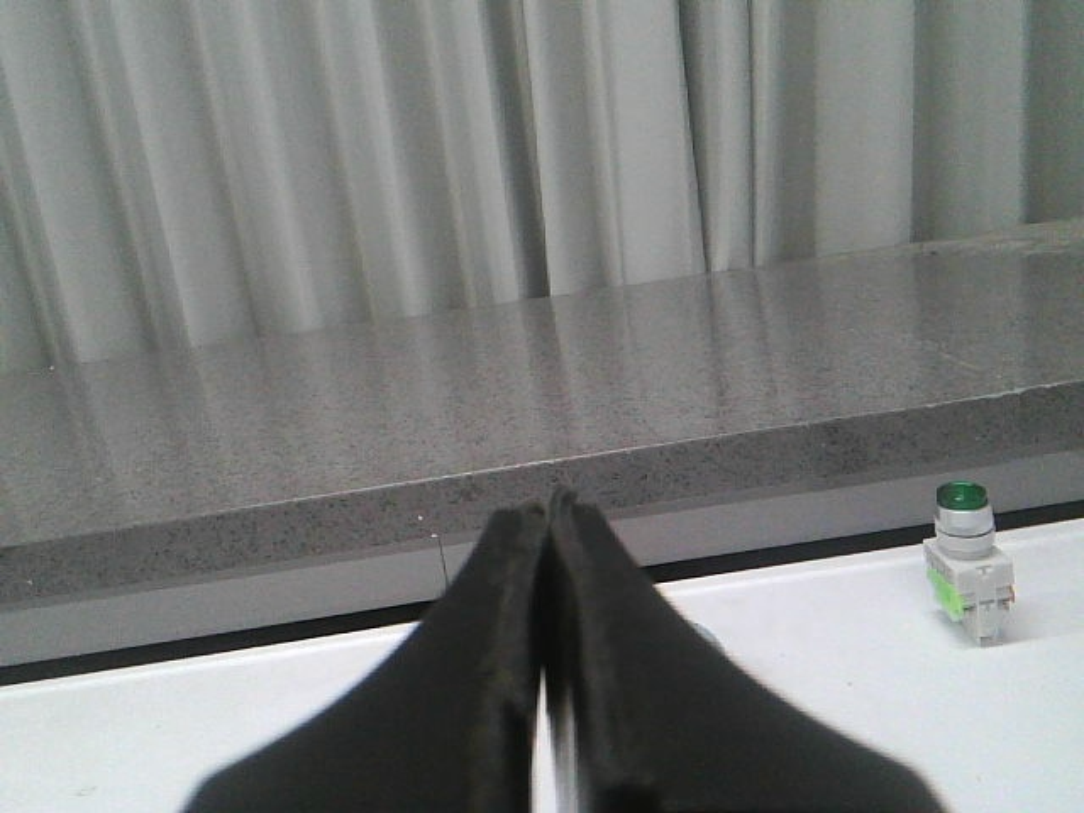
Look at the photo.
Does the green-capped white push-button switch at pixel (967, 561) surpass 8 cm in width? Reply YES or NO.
NO

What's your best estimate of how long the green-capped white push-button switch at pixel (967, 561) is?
8.6 cm

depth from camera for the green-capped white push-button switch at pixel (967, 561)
43.2 cm

